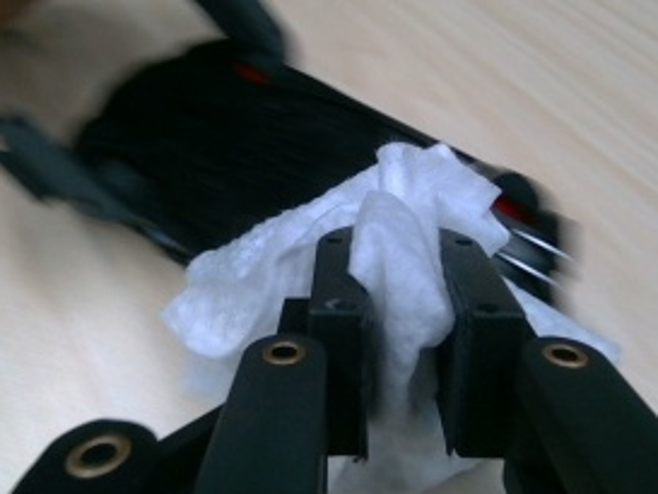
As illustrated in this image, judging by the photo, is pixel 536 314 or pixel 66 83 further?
pixel 66 83

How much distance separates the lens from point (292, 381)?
62 mm

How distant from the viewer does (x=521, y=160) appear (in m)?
0.187

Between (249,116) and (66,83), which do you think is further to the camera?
(66,83)

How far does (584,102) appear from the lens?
8.07 inches

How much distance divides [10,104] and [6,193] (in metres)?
0.046

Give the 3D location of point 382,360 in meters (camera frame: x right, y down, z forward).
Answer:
(0.008, 0.017, 0.080)

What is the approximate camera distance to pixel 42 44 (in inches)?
8.65

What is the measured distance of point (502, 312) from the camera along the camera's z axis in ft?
0.231

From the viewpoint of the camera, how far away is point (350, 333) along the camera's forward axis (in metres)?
0.071

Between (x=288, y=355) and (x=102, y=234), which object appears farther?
(x=102, y=234)

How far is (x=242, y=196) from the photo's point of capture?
0.145 m

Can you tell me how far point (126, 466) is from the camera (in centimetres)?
5.5

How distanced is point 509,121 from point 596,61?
60 millimetres

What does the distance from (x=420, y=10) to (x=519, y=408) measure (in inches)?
8.41

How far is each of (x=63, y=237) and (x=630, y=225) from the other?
0.184 metres

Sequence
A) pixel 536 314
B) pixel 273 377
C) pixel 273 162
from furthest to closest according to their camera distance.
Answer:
pixel 273 162
pixel 536 314
pixel 273 377

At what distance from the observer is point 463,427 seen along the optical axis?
7.4 centimetres

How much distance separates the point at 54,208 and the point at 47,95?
2.29 inches

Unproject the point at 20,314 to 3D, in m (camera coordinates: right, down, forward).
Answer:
(-0.088, 0.019, 0.152)

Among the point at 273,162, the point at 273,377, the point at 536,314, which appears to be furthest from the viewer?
the point at 273,162

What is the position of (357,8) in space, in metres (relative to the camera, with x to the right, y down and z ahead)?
(0.013, -0.110, 0.238)

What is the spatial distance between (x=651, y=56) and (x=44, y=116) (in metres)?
0.251
